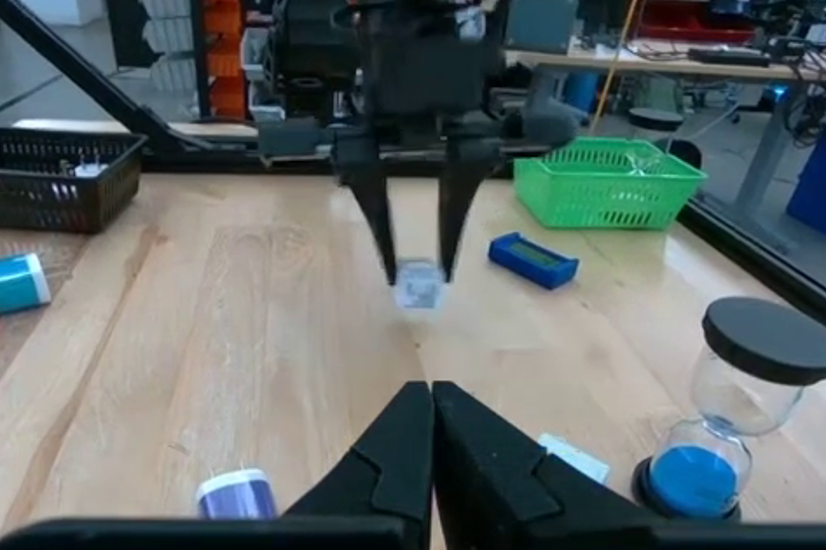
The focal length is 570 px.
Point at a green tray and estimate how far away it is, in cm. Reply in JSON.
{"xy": [608, 182], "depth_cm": 49.8}
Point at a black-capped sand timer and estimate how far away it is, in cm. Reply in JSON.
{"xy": [772, 353], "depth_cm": 20.1}
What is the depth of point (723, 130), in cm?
390.0
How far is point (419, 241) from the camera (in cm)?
48.6
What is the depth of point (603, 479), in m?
0.261
